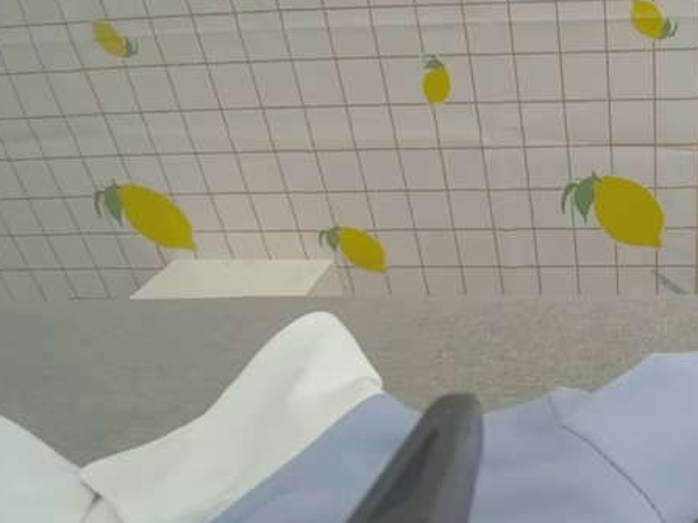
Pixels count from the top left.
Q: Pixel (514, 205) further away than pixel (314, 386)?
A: Yep.
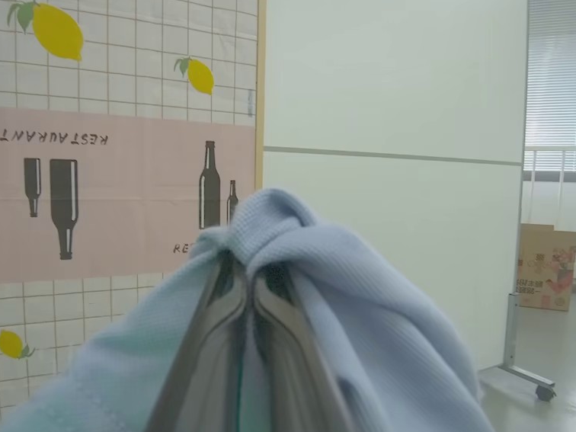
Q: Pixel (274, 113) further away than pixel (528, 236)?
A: Nope.
